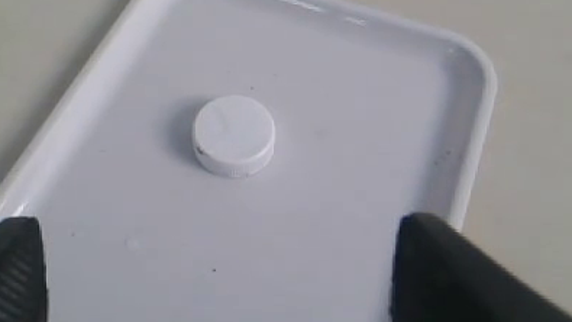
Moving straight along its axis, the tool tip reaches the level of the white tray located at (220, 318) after 143 millimetres.
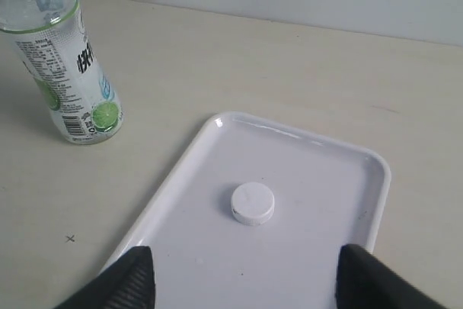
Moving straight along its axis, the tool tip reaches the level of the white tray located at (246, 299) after 143 millimetres.
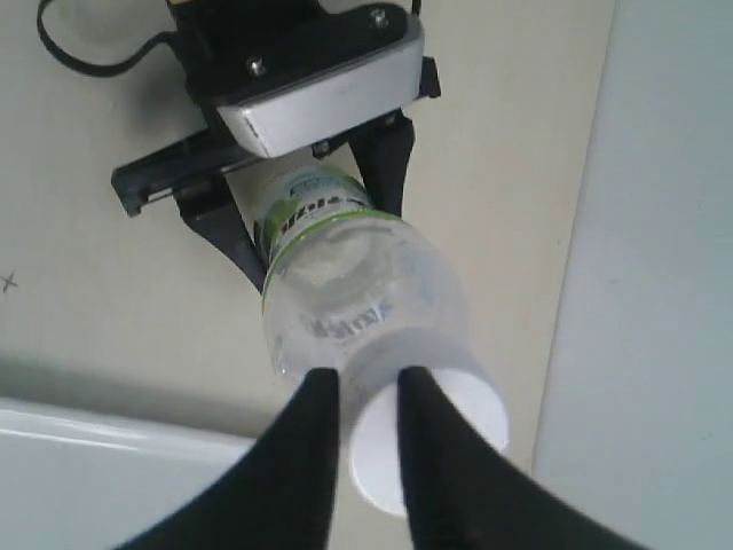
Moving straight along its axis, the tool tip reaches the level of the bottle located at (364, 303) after 36 millimetres.
